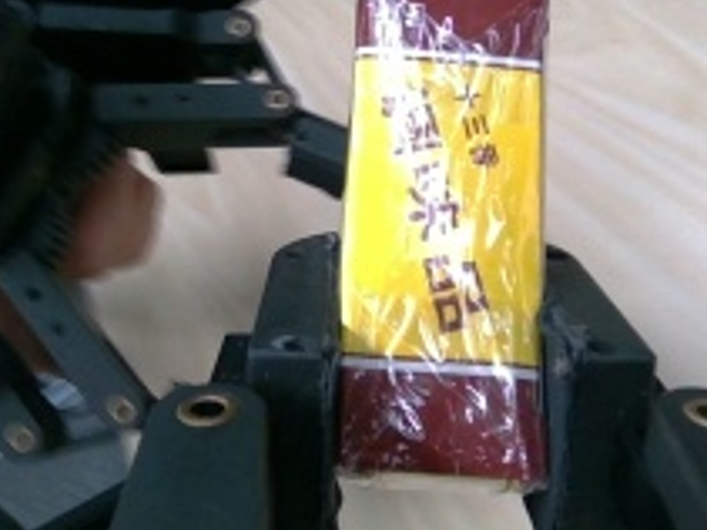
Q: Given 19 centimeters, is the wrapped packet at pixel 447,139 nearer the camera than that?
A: Yep.
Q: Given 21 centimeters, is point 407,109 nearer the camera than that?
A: Yep.
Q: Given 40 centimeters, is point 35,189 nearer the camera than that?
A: Yep.
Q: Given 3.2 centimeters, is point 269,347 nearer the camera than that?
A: Nope.
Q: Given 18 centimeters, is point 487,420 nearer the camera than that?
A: Yep.
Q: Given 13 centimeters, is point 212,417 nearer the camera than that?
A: Yep.
